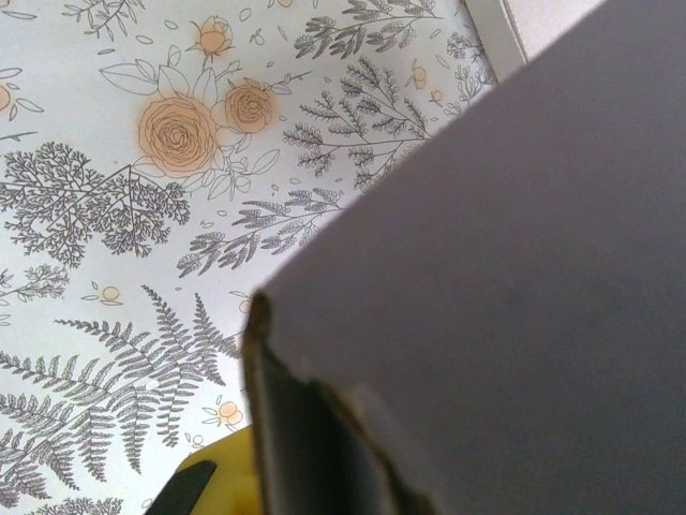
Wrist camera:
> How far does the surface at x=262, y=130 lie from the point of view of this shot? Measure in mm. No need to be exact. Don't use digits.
Two hundred forty-one millimetres.
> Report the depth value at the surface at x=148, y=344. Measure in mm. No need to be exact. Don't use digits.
Two hundred thirty-three millimetres.
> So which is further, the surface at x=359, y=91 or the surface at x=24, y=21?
The surface at x=359, y=91.
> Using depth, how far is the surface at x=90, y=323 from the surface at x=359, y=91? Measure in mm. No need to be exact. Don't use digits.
Two hundred five millimetres.
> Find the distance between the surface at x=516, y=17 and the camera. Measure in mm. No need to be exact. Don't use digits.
Two hundred seventy millimetres.
